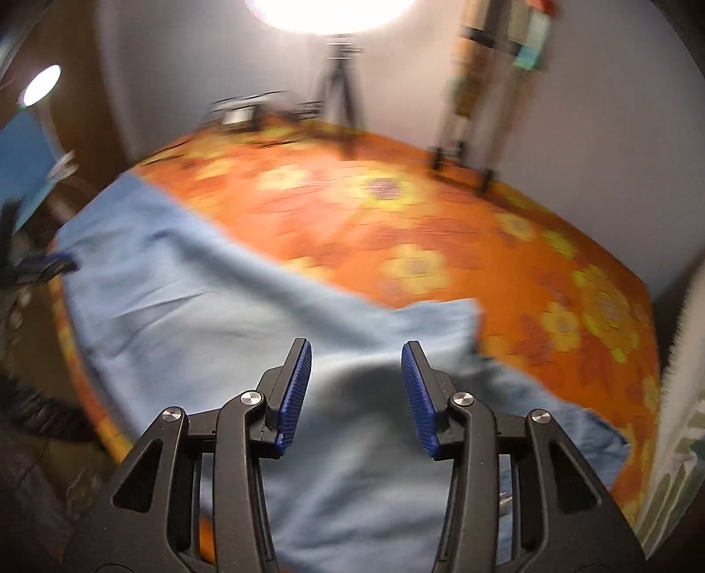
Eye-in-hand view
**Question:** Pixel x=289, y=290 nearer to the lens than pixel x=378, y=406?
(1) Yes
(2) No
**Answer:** (2)

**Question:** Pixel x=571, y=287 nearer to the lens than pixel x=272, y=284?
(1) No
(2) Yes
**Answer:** (1)

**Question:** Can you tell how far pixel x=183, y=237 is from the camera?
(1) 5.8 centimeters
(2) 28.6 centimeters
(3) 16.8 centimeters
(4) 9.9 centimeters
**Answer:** (2)

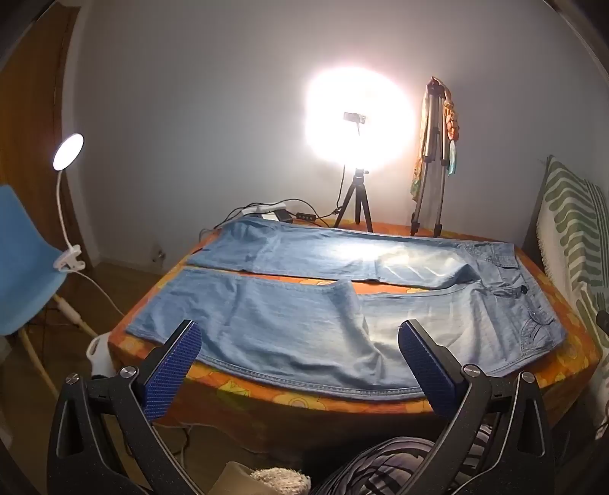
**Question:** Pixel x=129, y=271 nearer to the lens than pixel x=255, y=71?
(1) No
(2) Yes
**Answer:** (1)

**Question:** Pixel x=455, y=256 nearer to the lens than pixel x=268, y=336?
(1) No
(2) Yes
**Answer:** (1)

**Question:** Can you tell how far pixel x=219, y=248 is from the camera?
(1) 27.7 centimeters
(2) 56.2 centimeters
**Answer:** (2)

